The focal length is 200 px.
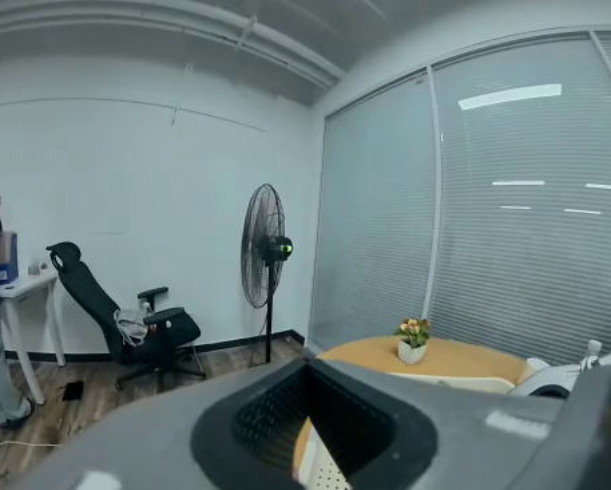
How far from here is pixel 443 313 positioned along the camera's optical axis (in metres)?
0.946

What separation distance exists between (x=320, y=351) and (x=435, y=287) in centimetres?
120.7

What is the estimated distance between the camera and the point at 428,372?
1.591 ft

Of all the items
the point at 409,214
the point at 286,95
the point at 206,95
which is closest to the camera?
the point at 409,214

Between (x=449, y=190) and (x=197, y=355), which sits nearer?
(x=449, y=190)

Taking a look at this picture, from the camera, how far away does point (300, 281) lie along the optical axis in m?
1.989

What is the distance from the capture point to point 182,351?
1.378 m

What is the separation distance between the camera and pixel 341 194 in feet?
5.274

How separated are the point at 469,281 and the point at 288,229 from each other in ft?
4.957

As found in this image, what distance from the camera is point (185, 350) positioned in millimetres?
1400

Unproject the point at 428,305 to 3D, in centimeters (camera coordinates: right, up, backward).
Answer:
(69.3, -33.4, -100.0)

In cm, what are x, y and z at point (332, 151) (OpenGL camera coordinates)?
(23.7, 82.8, -170.9)

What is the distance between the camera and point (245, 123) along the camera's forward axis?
1635mm

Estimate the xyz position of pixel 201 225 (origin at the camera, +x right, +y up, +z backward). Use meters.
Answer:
(-0.827, 0.162, -1.495)

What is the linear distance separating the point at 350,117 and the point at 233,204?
1.229 m

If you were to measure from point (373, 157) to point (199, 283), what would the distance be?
5.404 ft

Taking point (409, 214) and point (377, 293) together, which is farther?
point (377, 293)

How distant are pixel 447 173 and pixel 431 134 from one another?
10.60 inches

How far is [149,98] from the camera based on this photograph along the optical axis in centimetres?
116.4

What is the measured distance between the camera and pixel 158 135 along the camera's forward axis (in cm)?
125.4

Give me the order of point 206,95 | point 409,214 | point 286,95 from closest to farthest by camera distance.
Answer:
point 409,214 < point 206,95 < point 286,95

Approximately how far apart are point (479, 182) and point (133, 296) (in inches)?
91.34

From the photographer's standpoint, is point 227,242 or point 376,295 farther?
point 227,242
